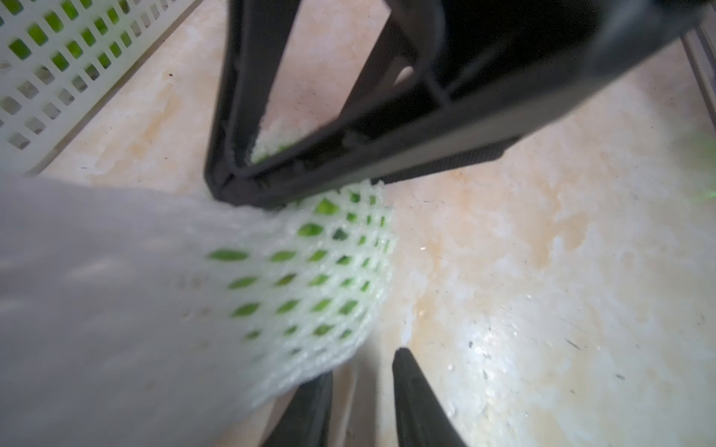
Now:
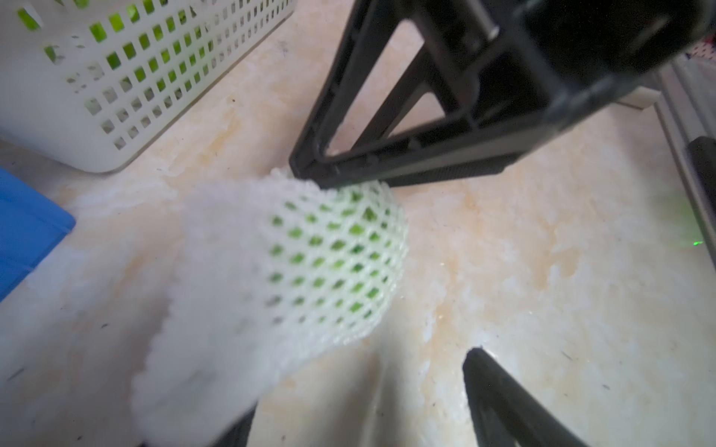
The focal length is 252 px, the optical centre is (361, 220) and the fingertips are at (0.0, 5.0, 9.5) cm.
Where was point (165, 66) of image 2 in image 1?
[61, 38]
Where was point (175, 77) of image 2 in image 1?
[81, 51]
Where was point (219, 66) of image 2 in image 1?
[145, 33]
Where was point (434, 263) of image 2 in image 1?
[414, 248]
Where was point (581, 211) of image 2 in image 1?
[590, 167]
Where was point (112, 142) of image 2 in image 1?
[7, 141]
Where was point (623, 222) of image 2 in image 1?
[640, 175]
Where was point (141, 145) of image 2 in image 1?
[56, 140]
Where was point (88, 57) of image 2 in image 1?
out of view
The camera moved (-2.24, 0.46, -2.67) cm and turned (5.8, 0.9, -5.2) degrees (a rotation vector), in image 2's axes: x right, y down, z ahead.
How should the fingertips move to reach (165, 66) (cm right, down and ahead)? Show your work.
Match in image 1: (61, 38)
Lens distortion: small
Corrected for the turn = (61, 38) rotated by (-5.8, -0.9, 5.2) degrees = (88, 47)
Shift in x = 88 − 165 = -77 px
Pixels from centre = 88 − 361 = -273 px
Depth = (focal length × move right − pixels from centre × move ahead) / shift = (252 × (-2.24) − (-273) × (-2.67)) / (-77) = (-564.48 − 728.91) / (-77) = -1293.39 / (-77) = 16.8 cm
Right of the camera ≈ -13.1 cm
Down from the camera ≈ -9.7 cm
From the fingertips = (right, down, depth) − fingertips = (-13.1, -9.7, 16.8) − (0.0, 5.0, 9.5) = (-13.1, -14.7, 7.3) cm
Between the fingers? no
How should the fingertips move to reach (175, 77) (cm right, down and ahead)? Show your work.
Match in image 1: (81, 51)
Lens distortion: small
Corrected for the turn = (81, 51) rotated by (-5.8, -0.9, 5.2) degrees = (105, 60)
Shift in x = 105 − 175 = -70 px
Pixels from centre = 105 − 361 = -256 px
Depth = (focal length × move right − pixels from centre × move ahead) / shift = (252 × (-2.24) − (-256) × (-2.67)) / (-70) = (-564.48 − 683.52) / (-70) = -1248 / (-70) = 17.8 cm
Right of the camera ≈ -13.2 cm
Down from the camera ≈ -9.5 cm
From the fingertips = (right, down, depth) − fingertips = (-13.2, -9.5, 17.8) − (0.0, 5.0, 9.5) = (-13.2, -14.5, 8.3) cm
Between the fingers? no
